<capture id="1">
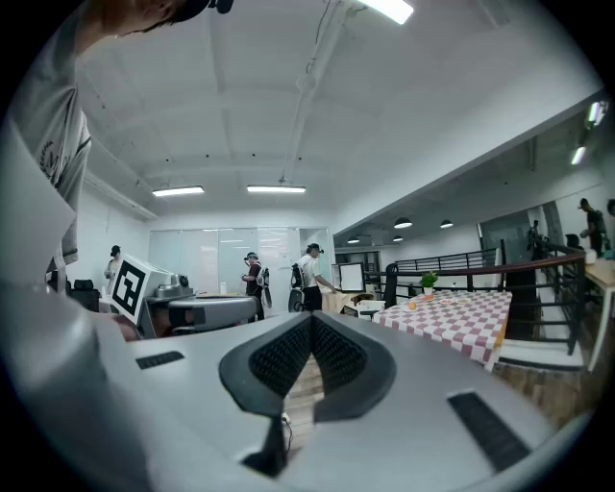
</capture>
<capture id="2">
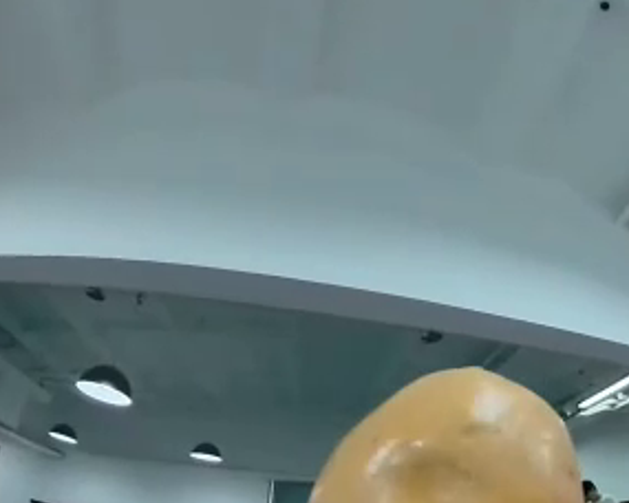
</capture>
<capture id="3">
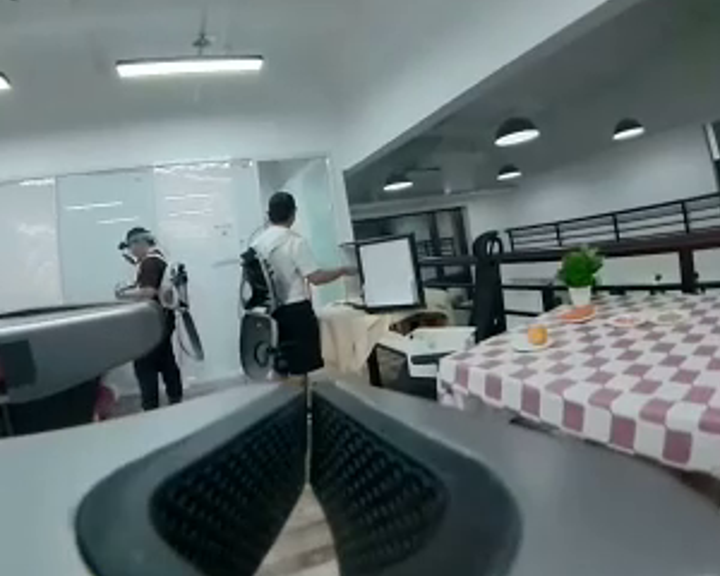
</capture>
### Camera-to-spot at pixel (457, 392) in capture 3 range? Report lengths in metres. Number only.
1.31

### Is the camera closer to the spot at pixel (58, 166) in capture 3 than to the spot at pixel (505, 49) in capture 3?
No.

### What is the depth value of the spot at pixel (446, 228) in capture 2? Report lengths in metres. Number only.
1.76

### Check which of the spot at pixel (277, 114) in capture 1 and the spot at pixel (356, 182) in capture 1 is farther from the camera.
spot at pixel (356, 182) in capture 1

